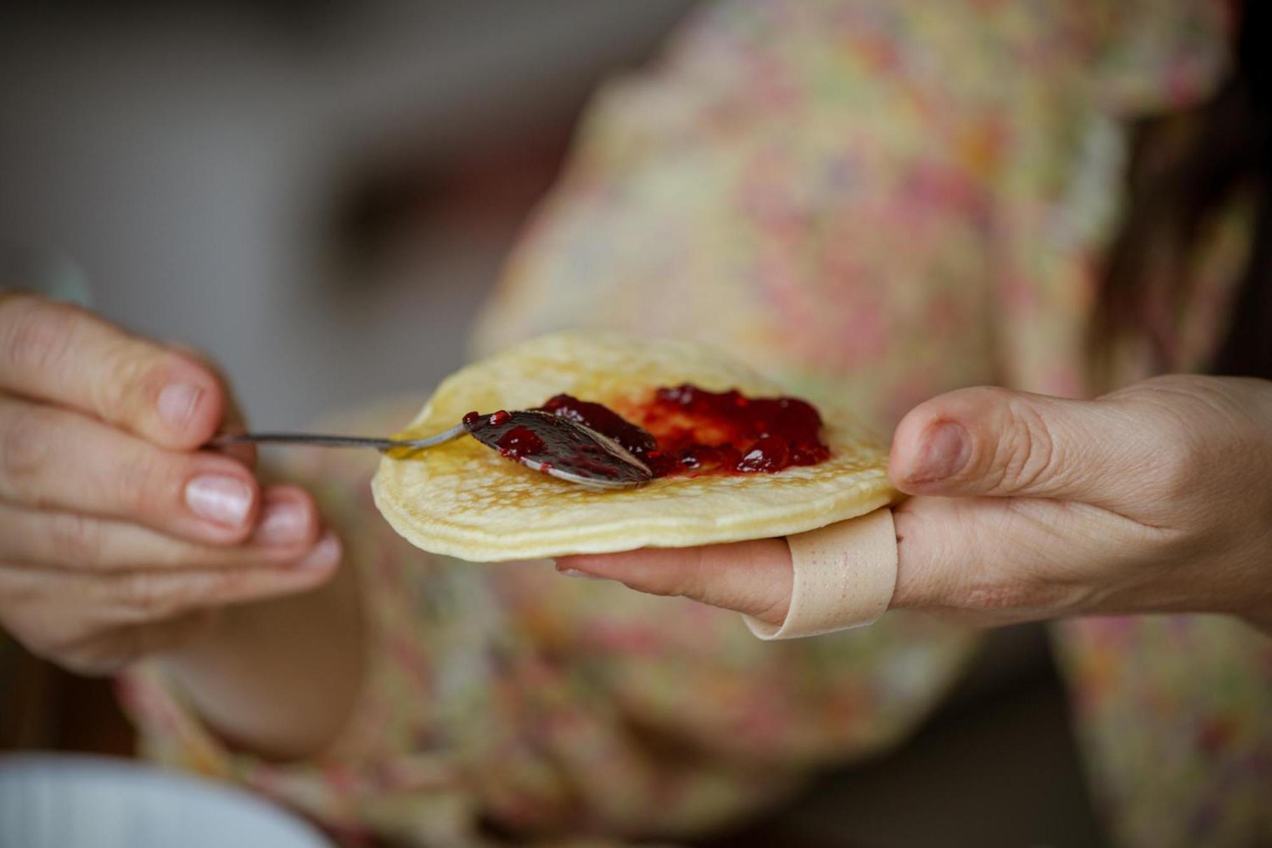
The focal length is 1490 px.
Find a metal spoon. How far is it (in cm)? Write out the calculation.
Pixel: (495, 429)
Endpoints: (216, 437), (651, 471)
Size in the image = sqrt((651 - 216)^2 + (471 - 437)^2) = 436 px
Real size ≈ 10.0 cm
Distance from the camera = focal length * real size / size in the image = 1490 * 10.0 / 436 = 34.2 cm
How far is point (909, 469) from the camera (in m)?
0.300
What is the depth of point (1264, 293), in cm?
49.2
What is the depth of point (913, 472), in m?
0.301
